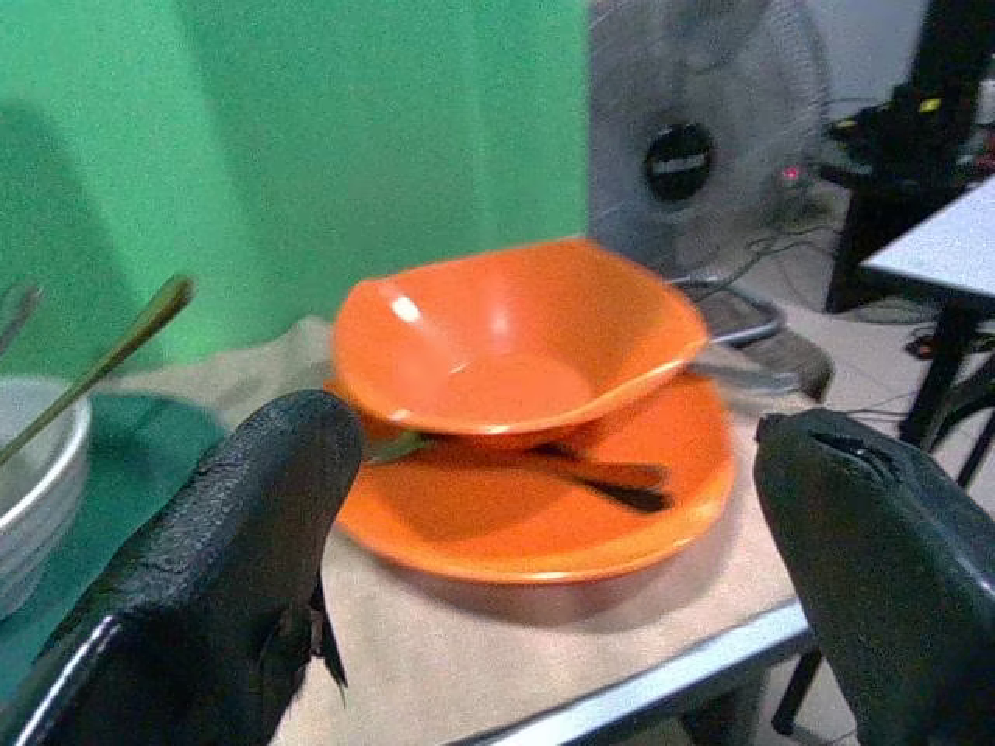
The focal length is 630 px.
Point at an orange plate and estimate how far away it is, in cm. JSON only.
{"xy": [506, 342], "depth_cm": 37.7}
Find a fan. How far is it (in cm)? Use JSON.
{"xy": [706, 86], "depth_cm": 74.2}
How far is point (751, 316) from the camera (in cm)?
93.8
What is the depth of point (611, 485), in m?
0.28
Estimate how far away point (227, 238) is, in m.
0.40
